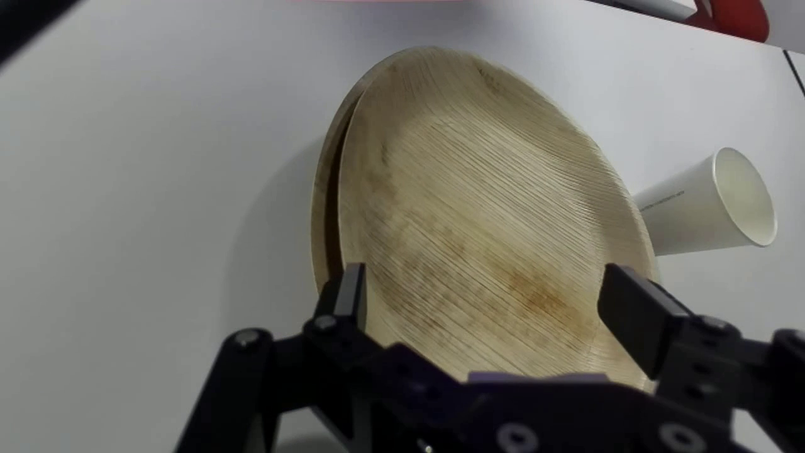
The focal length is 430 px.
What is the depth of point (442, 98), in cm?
27.4
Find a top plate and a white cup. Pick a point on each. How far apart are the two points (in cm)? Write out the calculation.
Top plate: pixel (490, 216), depth ≈ 27.2 cm
White cup: pixel (705, 209), depth ≈ 30.3 cm
Offset in the image plane ≈ 15.8 cm
Depth offset = 30.3 − 27.2 = 3.1 cm
Total distance = √(offset in the image plane² + depth offset²) = √(15.8² + 3.1²) = 16.1 cm
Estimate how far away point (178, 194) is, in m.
0.218
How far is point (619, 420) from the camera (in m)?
0.078
